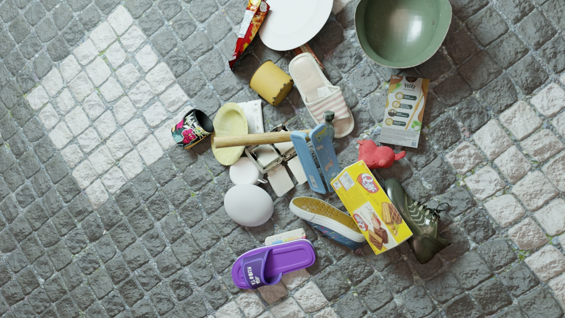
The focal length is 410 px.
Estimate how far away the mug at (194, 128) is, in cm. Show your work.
Endpoints: (174, 140), (208, 117)
Actual size ≈ 12.7 cm
Size in pixels = √((208 - 174)² + (140 - 117)²) = 41 px
Distance from the camera = focal length · actual size / size in pixels = 410 · 12.7 / 41 = 127.0 cm
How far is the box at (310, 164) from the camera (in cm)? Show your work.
Endpoints: (310, 130), (332, 191)
Actual size ≈ 18.0 cm
Size in pixels = √((332 - 310)² + (191 - 130)²) = 65 px
Distance from the camera = focal length · actual size / size in pixels = 410 · 18.0 / 65 = 113.5 cm
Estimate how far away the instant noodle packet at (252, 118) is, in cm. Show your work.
Endpoints: (249, 101), (255, 133)
Actual size ≈ 9.9 cm
Size in pixels = √((255 - 249)² + (133 - 101)²) = 33 px
Distance from the camera = focal length · actual size / size in pixels = 410 · 9.9 / 33 = 123.0 cm
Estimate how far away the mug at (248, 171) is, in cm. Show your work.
Endpoints: (229, 174), (263, 174)
Actual size ≈ 10.1 cm
Size in pixels = 263 - 229 = 34 px
Distance from the camera = focal length · actual size / size in pixels = 410 · 10.1 / 34 = 121.8 cm
